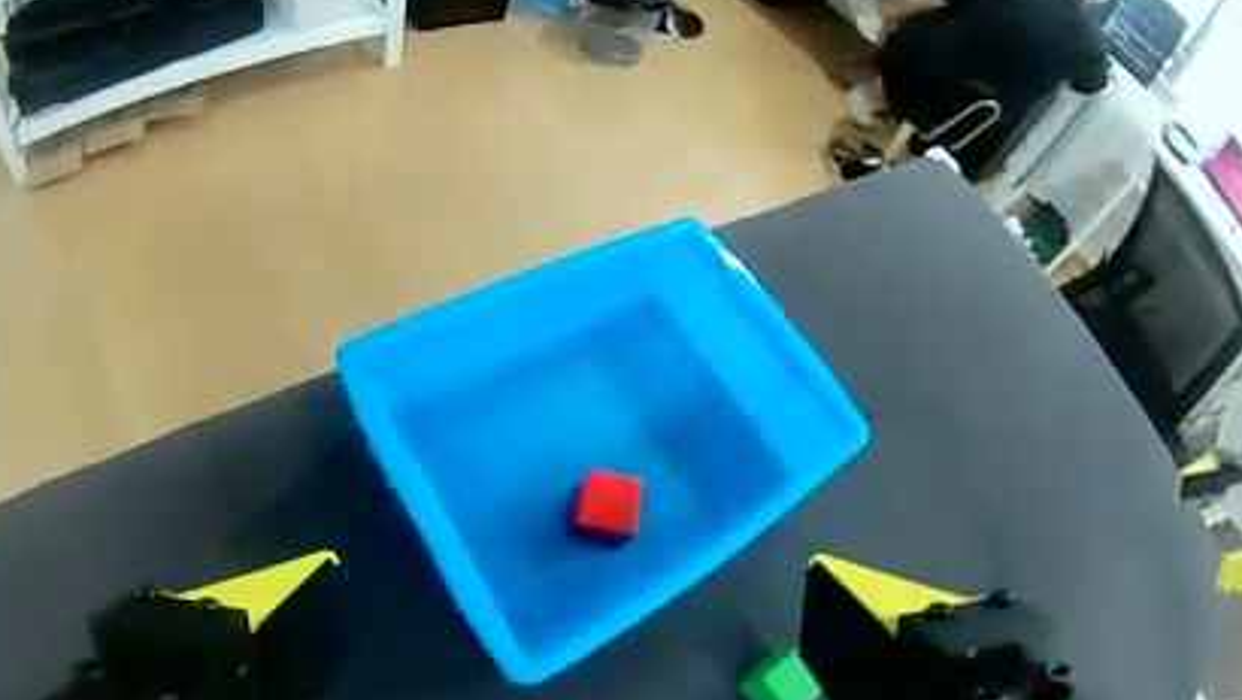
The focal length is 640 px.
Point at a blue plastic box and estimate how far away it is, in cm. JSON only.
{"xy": [640, 356], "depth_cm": 39.3}
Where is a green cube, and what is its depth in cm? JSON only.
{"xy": [780, 689], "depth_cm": 26.9}
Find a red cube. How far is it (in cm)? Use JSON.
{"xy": [613, 498], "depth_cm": 30.4}
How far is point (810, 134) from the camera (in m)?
1.954
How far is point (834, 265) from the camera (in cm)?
49.5
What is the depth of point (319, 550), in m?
0.289
